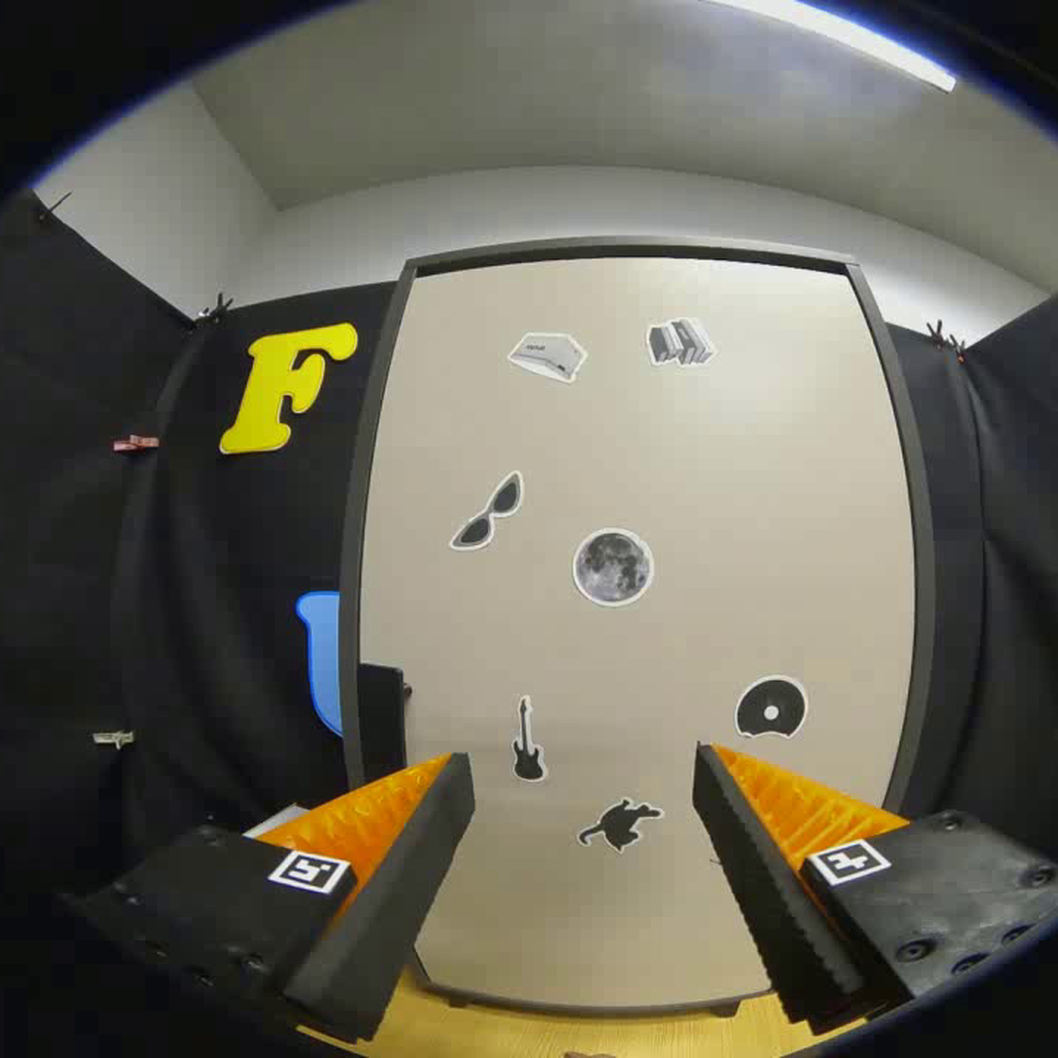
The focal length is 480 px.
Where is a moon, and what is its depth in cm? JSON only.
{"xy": [613, 567], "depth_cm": 26.3}
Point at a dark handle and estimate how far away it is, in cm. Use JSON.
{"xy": [382, 720], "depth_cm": 26.1}
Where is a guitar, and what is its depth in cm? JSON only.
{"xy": [523, 748], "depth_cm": 25.3}
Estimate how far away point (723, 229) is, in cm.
94.7
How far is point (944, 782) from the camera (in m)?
0.636
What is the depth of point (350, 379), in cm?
74.1
